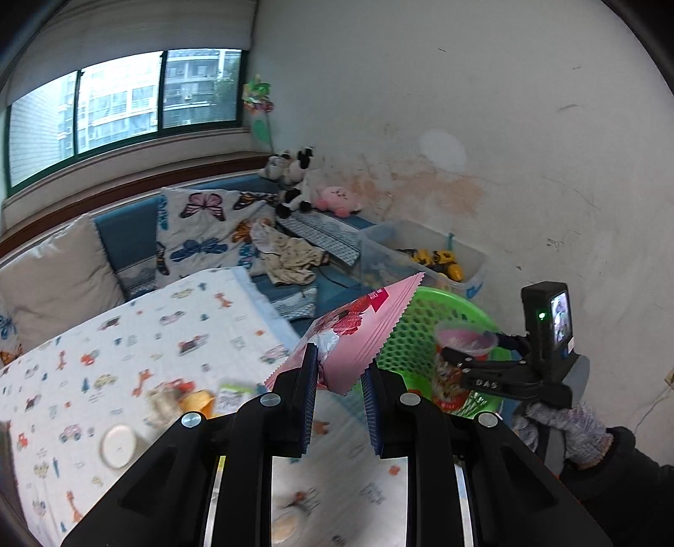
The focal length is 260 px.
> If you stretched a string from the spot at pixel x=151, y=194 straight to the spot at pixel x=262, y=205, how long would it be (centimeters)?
approx. 58.0 centimeters
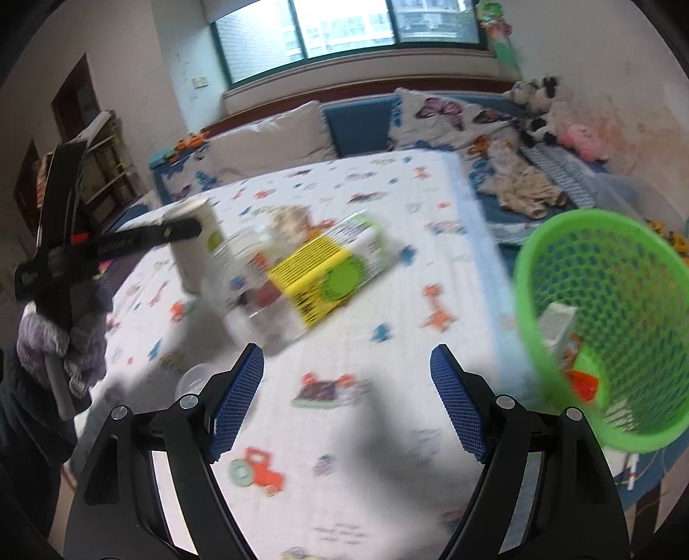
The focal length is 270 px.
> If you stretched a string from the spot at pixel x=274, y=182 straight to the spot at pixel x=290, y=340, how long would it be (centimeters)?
approx. 40.0 centimeters
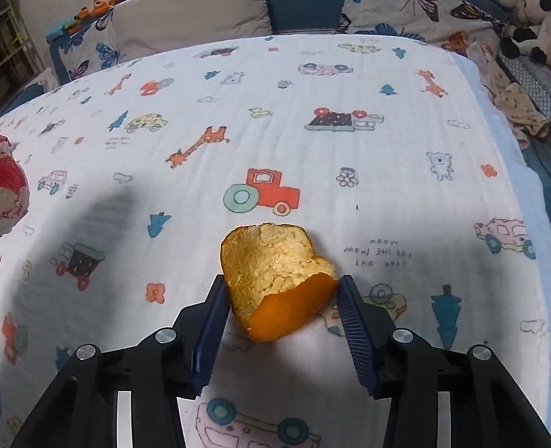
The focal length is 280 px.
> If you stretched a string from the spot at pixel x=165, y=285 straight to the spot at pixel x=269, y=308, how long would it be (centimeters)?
approx. 6.6 centimeters
